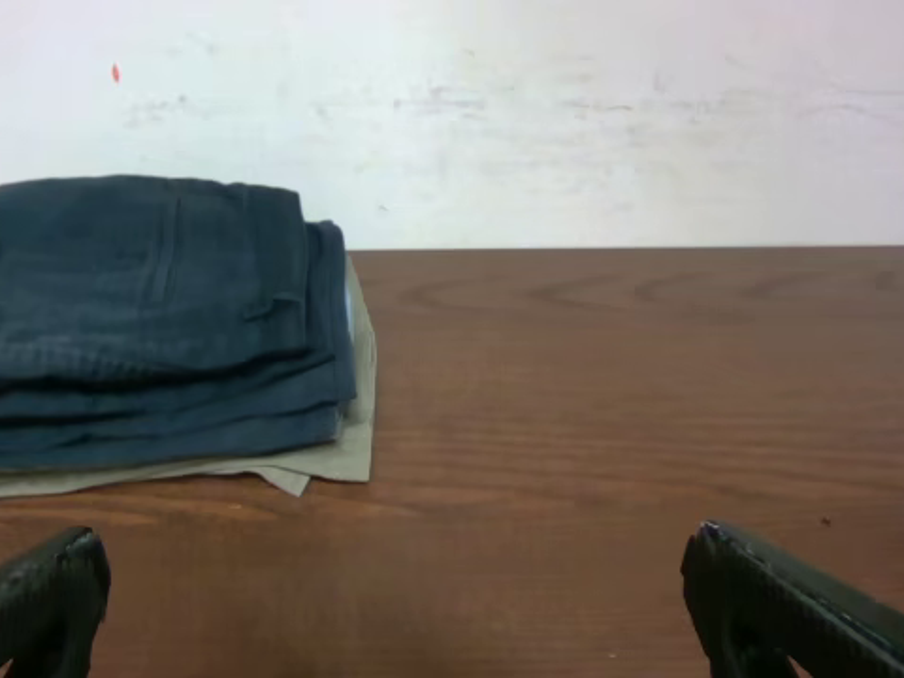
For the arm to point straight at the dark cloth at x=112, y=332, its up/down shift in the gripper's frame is 6.9 centimeters down.
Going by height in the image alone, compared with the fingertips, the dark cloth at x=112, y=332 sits higher.
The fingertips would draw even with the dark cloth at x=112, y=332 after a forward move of 22.5 centimeters.
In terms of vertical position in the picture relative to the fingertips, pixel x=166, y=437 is further up.
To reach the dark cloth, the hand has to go left.
